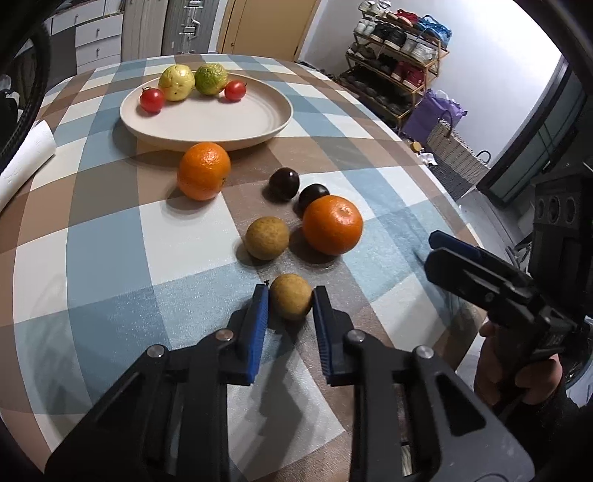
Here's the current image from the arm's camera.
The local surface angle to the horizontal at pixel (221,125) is 1 deg.
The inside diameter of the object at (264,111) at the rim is 17.8 cm.
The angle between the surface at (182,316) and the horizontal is 0 deg.
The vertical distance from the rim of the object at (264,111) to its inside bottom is 2.5 cm.
